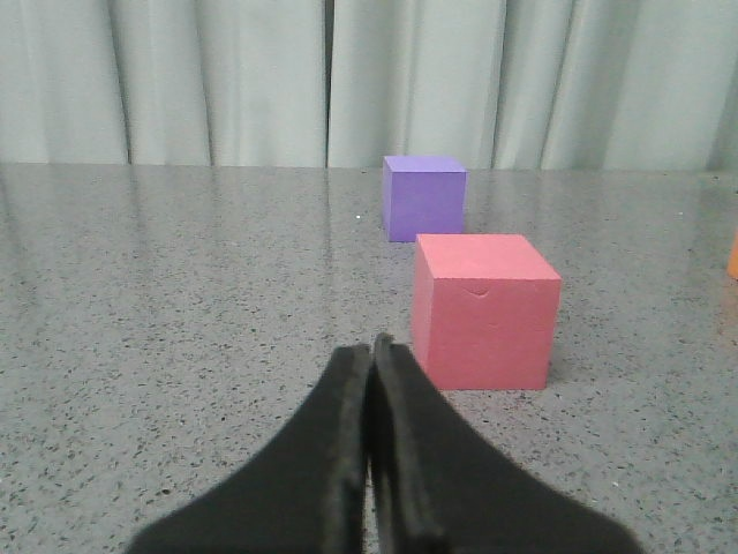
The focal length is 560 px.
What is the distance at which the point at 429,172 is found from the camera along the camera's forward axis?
0.45 meters

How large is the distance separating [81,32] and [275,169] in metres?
0.26

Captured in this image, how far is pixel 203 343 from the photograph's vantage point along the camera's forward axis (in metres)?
0.31

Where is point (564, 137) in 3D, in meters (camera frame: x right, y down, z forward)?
(0.247, -0.144, 0.722)

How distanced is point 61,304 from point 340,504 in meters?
0.34

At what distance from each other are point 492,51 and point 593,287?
370mm

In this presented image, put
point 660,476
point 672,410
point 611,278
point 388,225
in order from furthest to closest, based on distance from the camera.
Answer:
point 388,225 → point 611,278 → point 672,410 → point 660,476

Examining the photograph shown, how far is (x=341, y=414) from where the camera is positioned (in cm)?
8.8

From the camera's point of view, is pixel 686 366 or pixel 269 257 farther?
pixel 269 257

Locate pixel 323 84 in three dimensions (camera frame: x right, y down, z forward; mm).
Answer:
(-56, -200, 682)

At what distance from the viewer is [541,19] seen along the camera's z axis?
2.167ft

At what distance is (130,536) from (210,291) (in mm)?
195

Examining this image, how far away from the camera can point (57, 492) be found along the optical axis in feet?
0.70

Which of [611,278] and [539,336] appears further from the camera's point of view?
[611,278]

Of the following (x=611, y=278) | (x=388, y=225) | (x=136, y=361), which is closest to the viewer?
(x=136, y=361)

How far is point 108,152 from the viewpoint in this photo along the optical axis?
2.271ft

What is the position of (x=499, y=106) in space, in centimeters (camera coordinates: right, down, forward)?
(16.3, -18.1, 71.0)

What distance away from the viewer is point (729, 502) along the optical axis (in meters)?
0.21

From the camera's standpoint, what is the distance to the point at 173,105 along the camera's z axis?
675mm

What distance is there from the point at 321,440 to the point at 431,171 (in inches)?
15.29

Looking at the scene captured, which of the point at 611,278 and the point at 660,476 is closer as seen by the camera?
the point at 660,476

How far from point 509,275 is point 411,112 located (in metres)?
0.47

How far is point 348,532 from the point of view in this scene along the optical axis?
0.07m
